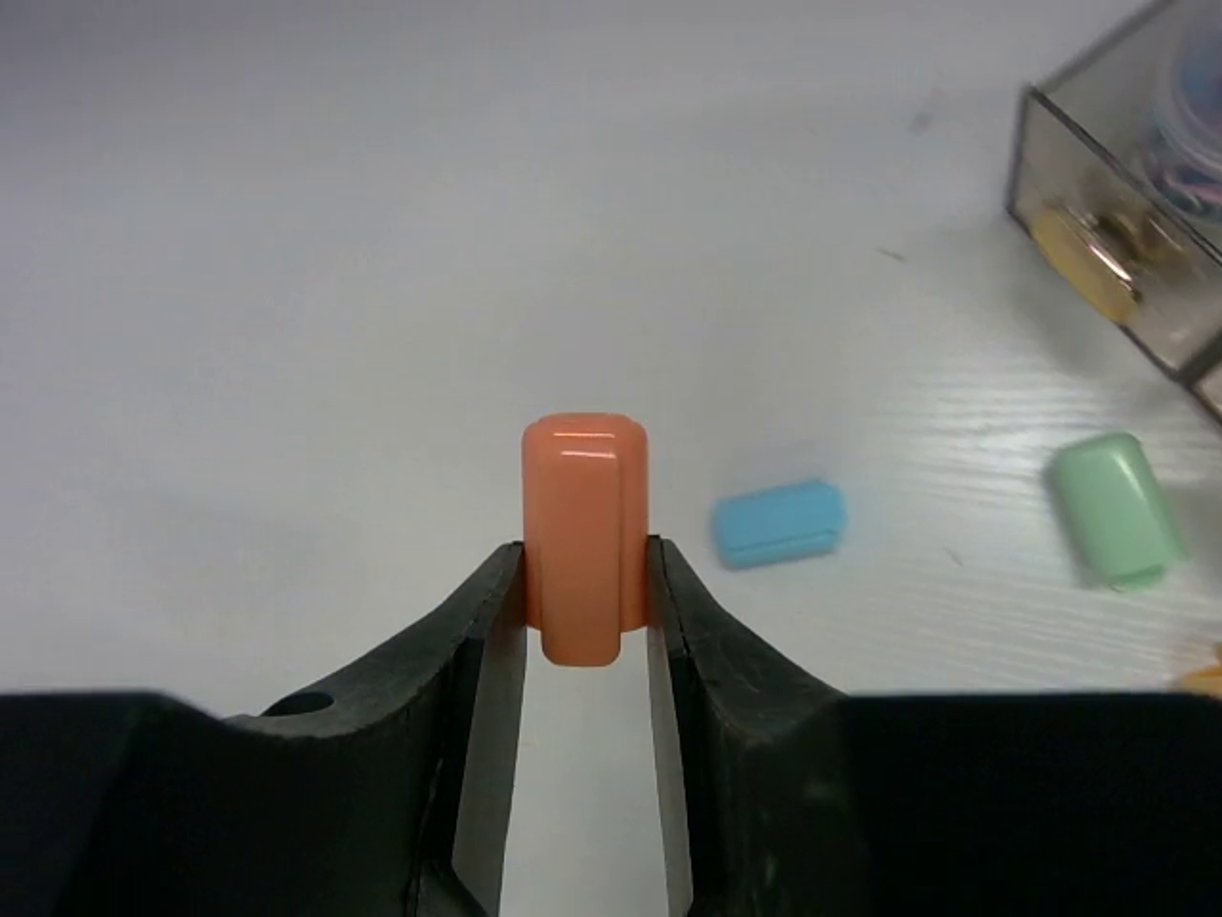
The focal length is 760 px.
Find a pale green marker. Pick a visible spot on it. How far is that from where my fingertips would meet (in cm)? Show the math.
Where the fingertips would meet: at (588, 561), depth ≈ 14.9 cm
Pale green marker: at (1117, 511), depth ≈ 21.2 cm
Forward = object depth - fingertip depth = 21.2 - 14.9 = 6.3 cm
Right of the fingertips ≈ 14.8 cm
Down from the fingertips ≈ -0.6 cm
Distance = sqrt(forward^2 + right^2 + down^2) = sqrt(6.3^2 + 14.8^2 + (-0.6)^2) = 16.1 cm
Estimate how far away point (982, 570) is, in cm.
23.7
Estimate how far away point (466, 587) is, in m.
0.117
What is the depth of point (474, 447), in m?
0.317
